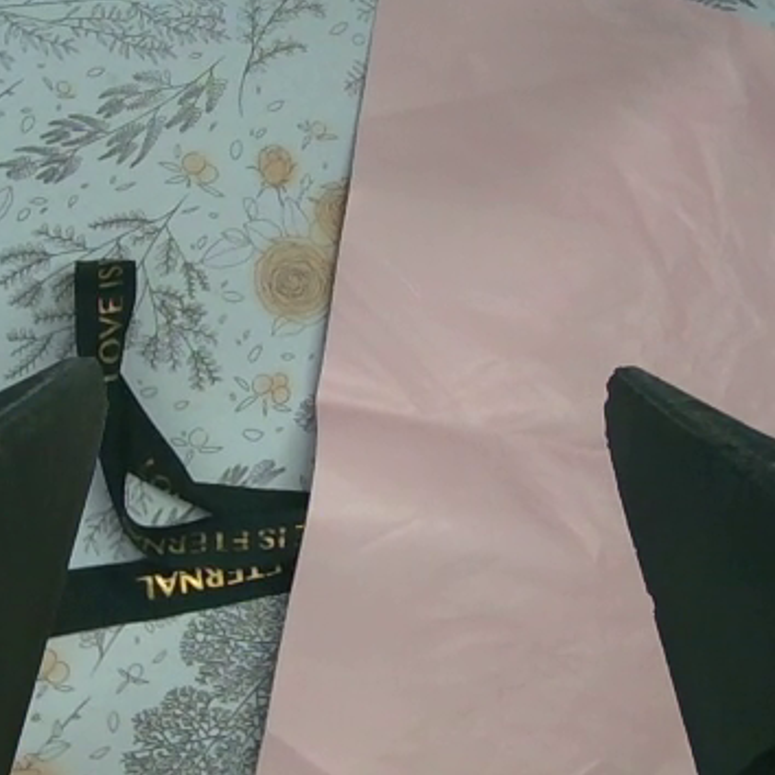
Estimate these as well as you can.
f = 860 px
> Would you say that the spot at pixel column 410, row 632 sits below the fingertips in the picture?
Yes.
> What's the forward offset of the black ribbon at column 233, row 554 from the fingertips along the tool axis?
Around 55mm forward.
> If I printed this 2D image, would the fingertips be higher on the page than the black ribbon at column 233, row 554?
Yes.
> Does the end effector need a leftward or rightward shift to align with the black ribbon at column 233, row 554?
Left, I think.
